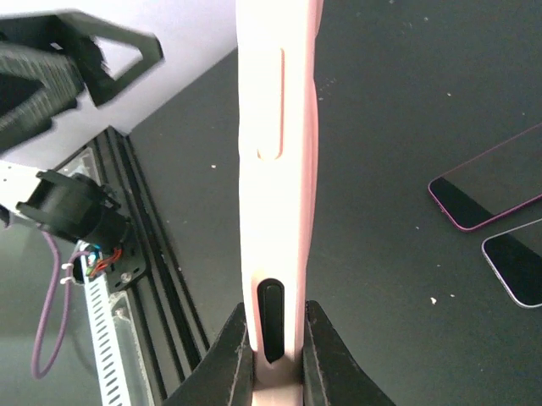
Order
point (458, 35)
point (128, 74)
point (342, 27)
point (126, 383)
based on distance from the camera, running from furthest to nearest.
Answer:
point (342, 27) → point (458, 35) → point (126, 383) → point (128, 74)

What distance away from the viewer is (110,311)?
479 millimetres

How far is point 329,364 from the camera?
0.06 meters

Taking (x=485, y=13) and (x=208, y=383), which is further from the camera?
(x=485, y=13)

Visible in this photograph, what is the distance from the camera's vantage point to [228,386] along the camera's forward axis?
54 mm

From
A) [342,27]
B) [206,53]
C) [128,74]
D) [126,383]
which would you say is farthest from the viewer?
[206,53]

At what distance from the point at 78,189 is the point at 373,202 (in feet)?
1.25

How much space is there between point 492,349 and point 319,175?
0.867 feet

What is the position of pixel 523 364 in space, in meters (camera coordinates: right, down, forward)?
(0.215, 0.135, 0.276)

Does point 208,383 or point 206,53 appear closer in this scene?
point 208,383

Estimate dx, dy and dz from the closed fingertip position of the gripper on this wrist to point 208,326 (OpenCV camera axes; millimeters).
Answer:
(-76, 119, 315)

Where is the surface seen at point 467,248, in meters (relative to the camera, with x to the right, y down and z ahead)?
(0.203, 0.045, 0.334)

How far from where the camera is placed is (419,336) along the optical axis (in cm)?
31.5

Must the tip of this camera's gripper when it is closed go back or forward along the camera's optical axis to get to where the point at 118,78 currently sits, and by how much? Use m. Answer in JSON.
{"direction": "forward", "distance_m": 0.131}

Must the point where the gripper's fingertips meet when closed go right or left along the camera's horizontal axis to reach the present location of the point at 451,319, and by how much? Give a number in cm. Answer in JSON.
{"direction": "right", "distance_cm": 17.2}

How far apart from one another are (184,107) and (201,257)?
1.101 ft

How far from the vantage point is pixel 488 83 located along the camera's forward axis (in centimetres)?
41.2

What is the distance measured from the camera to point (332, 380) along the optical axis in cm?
5.5

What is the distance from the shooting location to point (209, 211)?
498 mm

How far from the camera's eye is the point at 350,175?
0.43 metres

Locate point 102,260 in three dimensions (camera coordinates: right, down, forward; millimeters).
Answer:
(-251, 85, 500)

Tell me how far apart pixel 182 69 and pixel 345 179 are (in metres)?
0.50

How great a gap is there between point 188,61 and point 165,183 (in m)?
0.32

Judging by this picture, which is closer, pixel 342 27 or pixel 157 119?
pixel 342 27

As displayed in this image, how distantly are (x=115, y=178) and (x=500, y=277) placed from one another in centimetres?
61.1

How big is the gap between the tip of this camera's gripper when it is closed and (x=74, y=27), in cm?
22.9

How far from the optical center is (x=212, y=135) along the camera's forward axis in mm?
580
